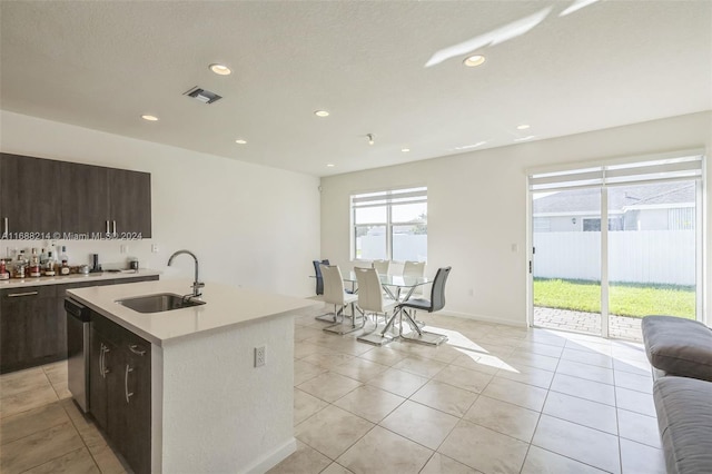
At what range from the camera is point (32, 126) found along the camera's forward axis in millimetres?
3553

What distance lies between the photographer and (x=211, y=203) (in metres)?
5.22

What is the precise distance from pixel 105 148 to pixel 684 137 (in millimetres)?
6985

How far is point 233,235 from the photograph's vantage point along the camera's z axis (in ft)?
18.2

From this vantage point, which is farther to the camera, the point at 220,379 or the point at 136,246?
the point at 136,246

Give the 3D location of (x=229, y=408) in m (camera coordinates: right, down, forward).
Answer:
(-0.66, 0.90, 1.68)

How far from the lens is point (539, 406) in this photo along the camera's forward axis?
2.54 m

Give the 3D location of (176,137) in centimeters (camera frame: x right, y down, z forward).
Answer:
(-240, -133, 428)

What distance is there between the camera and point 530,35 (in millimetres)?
2111

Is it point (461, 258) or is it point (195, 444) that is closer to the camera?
point (195, 444)

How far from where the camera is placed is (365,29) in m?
2.03

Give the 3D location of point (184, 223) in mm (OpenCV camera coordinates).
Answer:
(-2611, -211, 4859)

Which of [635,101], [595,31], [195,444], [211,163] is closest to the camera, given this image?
[195,444]

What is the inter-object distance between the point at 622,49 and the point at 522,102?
0.95 m

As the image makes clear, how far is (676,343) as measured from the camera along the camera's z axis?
84.7 inches

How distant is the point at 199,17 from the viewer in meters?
1.91

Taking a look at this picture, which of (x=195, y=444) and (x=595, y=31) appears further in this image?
(x=595, y=31)

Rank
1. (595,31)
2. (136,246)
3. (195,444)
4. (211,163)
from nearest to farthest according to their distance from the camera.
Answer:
(195,444) → (595,31) → (136,246) → (211,163)

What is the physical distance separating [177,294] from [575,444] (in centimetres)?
293

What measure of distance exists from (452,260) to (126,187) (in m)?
4.83

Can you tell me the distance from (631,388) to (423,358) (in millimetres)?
1832

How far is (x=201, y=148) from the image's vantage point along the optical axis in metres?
4.83

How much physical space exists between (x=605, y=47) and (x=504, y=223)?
9.48ft
